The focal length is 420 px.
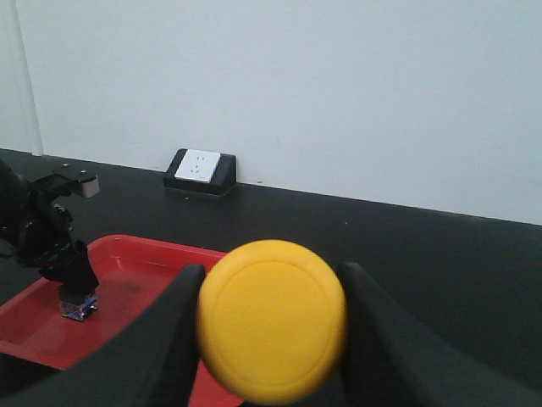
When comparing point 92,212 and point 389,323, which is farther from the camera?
point 92,212

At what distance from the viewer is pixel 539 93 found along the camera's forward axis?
763 millimetres

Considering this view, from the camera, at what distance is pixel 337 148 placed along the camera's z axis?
0.913 meters

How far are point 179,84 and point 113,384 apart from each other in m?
0.963

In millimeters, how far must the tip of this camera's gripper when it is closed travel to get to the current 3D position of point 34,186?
426

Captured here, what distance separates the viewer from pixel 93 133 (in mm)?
1095

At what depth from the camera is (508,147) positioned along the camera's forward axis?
2.673 ft

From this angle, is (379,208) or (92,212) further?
(379,208)

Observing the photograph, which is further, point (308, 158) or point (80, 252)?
point (308, 158)

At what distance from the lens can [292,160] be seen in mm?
955

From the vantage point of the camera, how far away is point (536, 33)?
728mm

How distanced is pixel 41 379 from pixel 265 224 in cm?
45.1

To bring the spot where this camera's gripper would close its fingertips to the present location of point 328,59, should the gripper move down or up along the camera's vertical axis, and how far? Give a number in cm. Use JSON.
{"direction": "up", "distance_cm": 29.3}

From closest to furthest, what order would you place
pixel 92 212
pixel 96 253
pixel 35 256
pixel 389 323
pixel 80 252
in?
pixel 389 323 < pixel 35 256 < pixel 80 252 < pixel 96 253 < pixel 92 212

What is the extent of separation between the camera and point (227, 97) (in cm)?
94.5

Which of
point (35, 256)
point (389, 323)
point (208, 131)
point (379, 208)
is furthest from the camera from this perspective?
point (208, 131)

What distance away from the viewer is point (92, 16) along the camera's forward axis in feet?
3.184

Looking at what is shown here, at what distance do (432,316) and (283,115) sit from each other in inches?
20.41

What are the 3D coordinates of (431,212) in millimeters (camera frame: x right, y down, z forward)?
(340, 47, 885)

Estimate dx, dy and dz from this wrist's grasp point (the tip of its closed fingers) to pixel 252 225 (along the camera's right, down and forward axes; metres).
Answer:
(-0.033, 0.038, 0.691)

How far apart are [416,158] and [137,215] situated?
0.579 m

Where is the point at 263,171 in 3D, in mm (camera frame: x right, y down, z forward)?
(-14, -43, 987)

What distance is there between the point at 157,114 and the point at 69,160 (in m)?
0.305

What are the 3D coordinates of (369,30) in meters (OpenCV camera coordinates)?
(0.191, -0.305, 0.806)

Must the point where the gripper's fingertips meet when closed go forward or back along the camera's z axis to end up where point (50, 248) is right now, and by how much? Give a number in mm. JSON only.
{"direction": "forward", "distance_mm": 349}

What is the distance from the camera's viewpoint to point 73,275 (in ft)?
1.674

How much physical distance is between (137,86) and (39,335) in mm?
644
